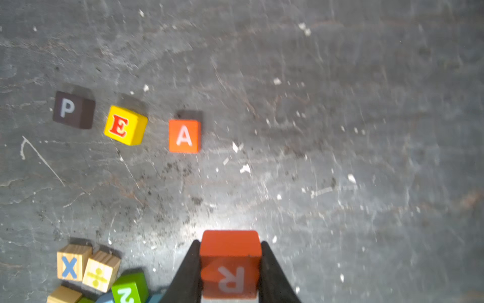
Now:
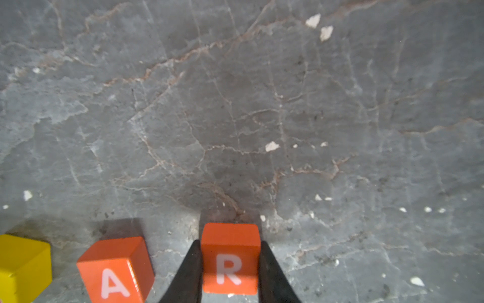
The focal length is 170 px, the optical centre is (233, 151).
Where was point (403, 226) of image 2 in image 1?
[343, 138]
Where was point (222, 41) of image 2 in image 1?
[260, 28]
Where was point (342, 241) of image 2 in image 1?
[310, 143]
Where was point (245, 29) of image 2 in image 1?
[271, 24]
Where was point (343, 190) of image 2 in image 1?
[311, 112]
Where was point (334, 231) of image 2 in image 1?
[305, 136]
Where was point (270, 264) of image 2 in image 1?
on the gripper
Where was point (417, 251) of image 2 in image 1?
[351, 156]
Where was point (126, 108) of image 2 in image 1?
[210, 51]
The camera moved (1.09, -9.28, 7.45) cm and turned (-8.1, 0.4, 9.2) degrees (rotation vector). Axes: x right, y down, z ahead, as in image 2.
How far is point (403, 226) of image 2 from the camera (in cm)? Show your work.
Match in image 1: (343, 138)
Lens distortion: small, but non-square pixels can throw off triangulation
Depth by eye ~ 9.5 cm
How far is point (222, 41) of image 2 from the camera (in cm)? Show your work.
Match in image 1: (260, 28)
Lens distortion: small, but non-square pixels can throw off triangulation
Depth by eye ~ 7.4 cm
